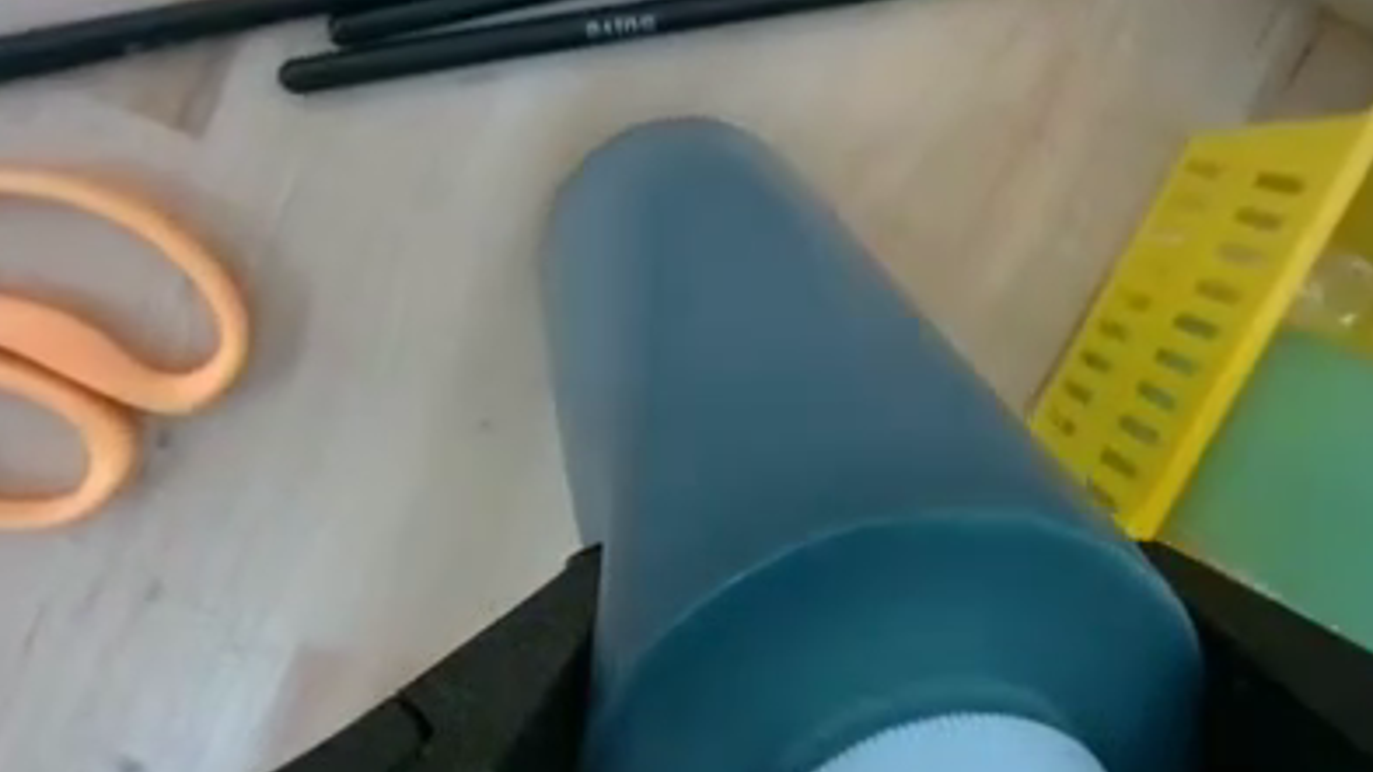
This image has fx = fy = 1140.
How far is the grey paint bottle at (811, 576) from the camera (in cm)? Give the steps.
Real size ≈ 3.7 cm
Opposite edges: (607, 590), (1137, 554)
Apparent size = √((1137 - 607)² + (590 - 554)²) = 531 px
Depth = focal length · real size / apparent size = 1140 · 3.7 / 531 = 7.9 cm
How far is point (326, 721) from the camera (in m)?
0.214
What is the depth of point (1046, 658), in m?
0.076
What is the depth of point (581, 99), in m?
0.190
